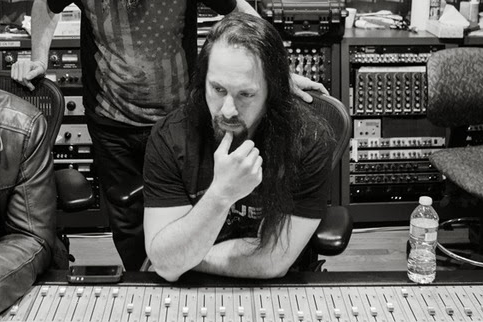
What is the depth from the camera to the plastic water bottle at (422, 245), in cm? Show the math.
Edge pixels: (426, 195), (420, 284)
Real size parallel to the image plane ≈ 23.3 cm
Size in pixels = √((426 - 420)² + (284 - 195)²) = 89 px
Focal length ≈ 700 px
Depth = focal length · real size / size in pixels = 700 · 23.3 / 89 = 183.3 cm
